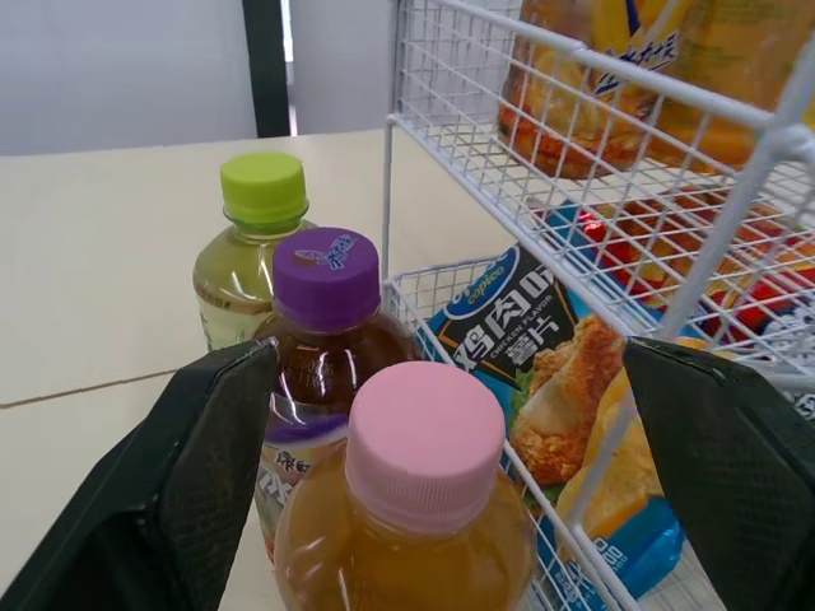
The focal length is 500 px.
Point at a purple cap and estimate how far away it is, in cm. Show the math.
Pixel: (324, 266)
Endpoints: (274, 282), (377, 276)
Apparent span = sqrt((377 - 274)^2 + (282 - 276)^2) = 103 px
Actual span: about 2.7 cm
Distance from the camera = focal length * actual span / apparent span = 500 * 2.7 / 103 = 13.1 cm
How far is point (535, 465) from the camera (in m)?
0.204
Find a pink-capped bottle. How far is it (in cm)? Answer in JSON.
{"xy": [409, 521], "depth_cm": 8.7}
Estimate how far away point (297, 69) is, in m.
0.740
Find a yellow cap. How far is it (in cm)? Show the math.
Pixel: (261, 183)
Endpoints: (223, 193), (303, 183)
Apparent span = sqrt((303 - 223)^2 + (193 - 183)^2) = 81 px
Actual span: about 2.8 cm
Distance from the camera = focal length * actual span / apparent span = 500 * 2.8 / 81 = 17.3 cm
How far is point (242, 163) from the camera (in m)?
0.180
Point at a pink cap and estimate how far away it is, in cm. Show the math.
Pixel: (425, 427)
Endpoints: (408, 529), (438, 364)
Apparent span = sqrt((438 - 408)^2 + (529 - 364)^2) = 168 px
Actual span: about 3.2 cm
Distance from the camera = focal length * actual span / apparent span = 500 * 3.2 / 168 = 9.5 cm
